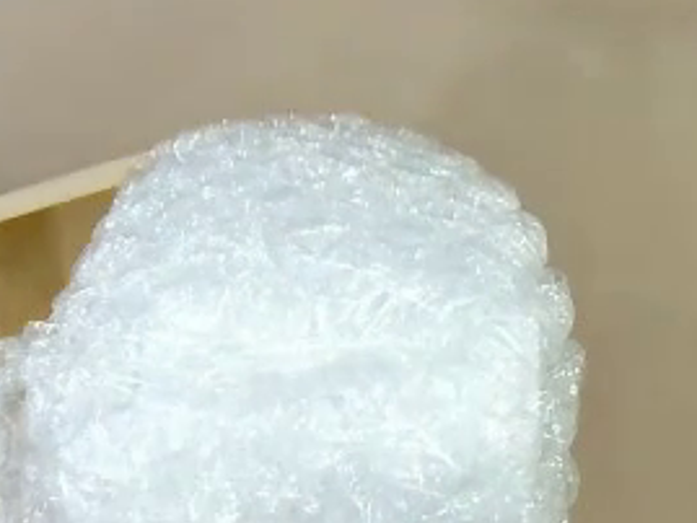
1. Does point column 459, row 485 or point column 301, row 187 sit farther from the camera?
point column 301, row 187
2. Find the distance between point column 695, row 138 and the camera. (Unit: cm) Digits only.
48.3
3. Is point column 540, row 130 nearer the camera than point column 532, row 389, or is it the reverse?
point column 532, row 389
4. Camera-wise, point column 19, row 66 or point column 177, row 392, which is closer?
point column 177, row 392
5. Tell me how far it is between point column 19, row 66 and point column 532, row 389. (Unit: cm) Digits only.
55.2
